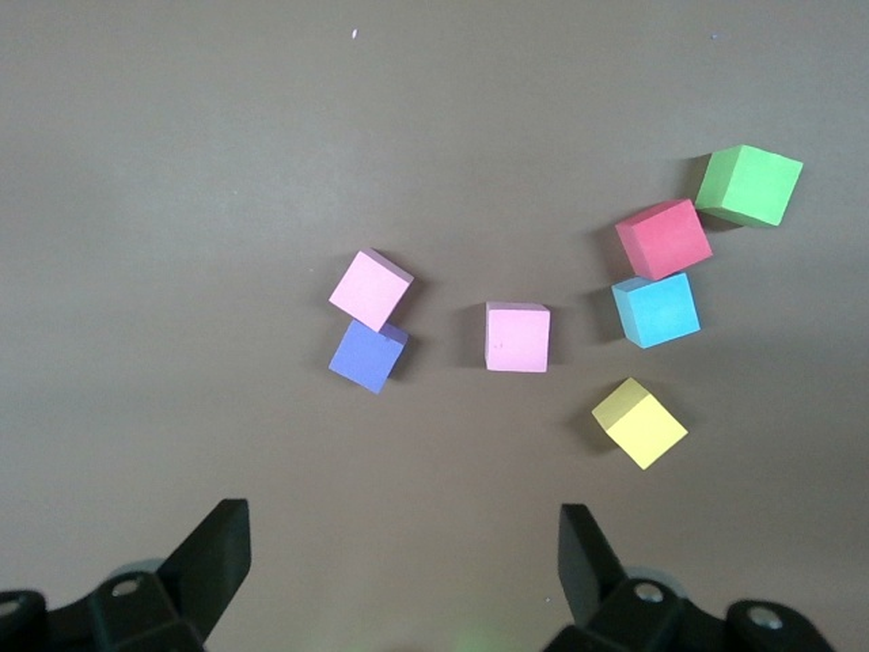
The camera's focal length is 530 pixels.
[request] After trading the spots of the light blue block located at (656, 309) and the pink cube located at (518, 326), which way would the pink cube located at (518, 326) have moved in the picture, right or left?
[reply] Right.
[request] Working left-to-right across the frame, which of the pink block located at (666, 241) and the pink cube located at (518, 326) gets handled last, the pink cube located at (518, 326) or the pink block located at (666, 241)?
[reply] The pink block.
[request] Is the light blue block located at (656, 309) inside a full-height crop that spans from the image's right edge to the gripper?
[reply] Yes.
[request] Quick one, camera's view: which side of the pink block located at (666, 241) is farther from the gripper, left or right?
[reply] Right.
